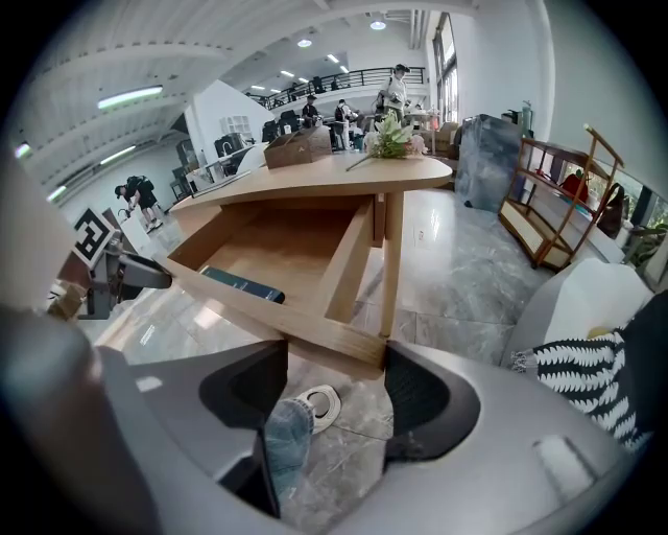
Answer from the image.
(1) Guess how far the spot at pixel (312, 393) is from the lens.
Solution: 31.9 cm
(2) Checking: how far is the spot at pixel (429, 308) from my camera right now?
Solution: 49.9 cm
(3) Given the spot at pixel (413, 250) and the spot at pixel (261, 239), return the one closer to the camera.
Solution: The spot at pixel (261, 239)
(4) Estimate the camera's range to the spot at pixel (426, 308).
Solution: 50.1 cm
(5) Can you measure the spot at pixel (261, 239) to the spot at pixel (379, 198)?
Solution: 19.6 cm
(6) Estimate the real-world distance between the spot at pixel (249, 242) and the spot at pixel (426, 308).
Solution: 56.3 cm
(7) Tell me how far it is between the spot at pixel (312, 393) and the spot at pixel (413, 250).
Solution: 73.4 cm
